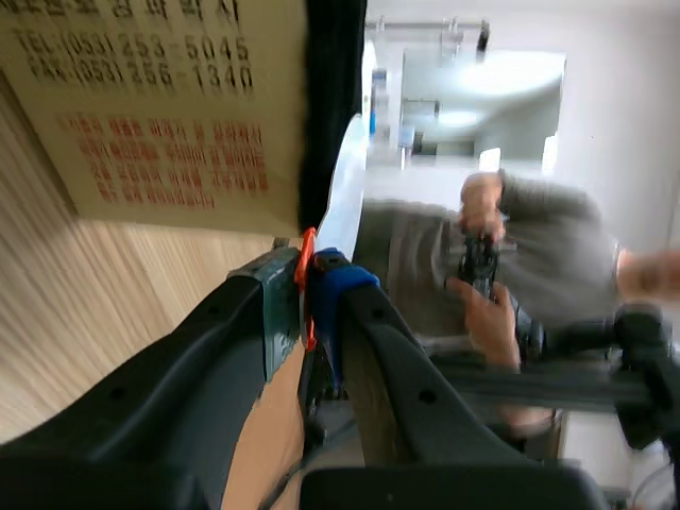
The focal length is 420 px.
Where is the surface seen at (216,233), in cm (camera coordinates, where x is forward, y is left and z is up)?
(16.2, 5.1, 0.7)

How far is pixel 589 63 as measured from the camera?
210.4 cm

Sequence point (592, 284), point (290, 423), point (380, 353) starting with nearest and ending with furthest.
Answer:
point (380, 353)
point (290, 423)
point (592, 284)

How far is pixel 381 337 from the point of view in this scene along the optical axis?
78mm

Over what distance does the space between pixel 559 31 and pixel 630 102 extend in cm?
51.8

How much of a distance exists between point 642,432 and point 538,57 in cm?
200.8

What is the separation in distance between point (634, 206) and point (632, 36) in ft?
2.803

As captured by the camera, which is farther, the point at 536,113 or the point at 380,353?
the point at 536,113

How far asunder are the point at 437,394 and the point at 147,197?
0.133m

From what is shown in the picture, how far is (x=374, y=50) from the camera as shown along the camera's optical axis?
2.249 metres

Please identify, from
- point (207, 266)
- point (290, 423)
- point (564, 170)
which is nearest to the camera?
point (207, 266)

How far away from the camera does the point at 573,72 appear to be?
6.963ft

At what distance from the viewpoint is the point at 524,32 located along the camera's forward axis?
6.958ft

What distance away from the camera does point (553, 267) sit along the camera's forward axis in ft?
3.123

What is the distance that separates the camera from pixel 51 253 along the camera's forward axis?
16.4 centimetres

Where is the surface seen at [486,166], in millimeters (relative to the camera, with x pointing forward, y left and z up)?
(2423, -816, 504)

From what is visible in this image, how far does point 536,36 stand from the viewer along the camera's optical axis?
211.7cm

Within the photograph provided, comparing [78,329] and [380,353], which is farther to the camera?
[78,329]

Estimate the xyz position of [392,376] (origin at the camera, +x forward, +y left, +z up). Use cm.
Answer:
(6.8, -0.8, -2.0)

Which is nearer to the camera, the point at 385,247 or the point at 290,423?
the point at 290,423

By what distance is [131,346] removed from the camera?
22.0 centimetres

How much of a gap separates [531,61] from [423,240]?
67.05 inches

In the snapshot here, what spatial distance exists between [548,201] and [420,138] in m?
1.581
